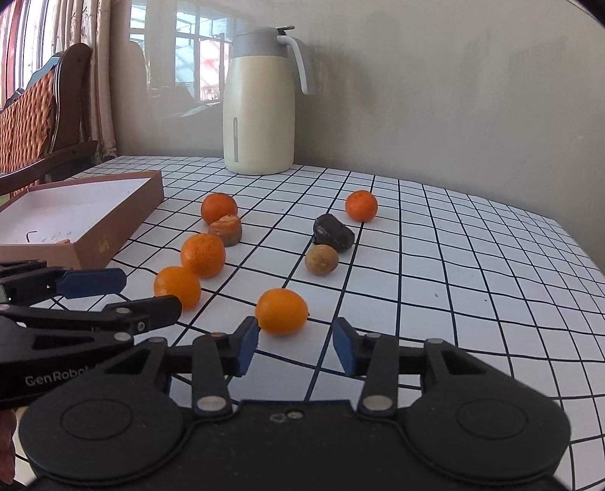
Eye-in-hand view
If x-coordinates increased from the right edge toward the left edge, would the smaller orange near [360, 205] have a lower x-coordinate than the cream thermal jug? yes
If this photo were flipped upside down, would the smaller orange near [360, 205] appear above the cream thermal jug? yes
If you swept your eyes up from the bottom edge of the picture, which of the smaller orange near [360, 205] or the cream thermal jug would you come to first? the smaller orange
In a left-right mirrored copy of the photo, which side of the cream thermal jug is the smaller orange near [360, 205] on, right or left? left
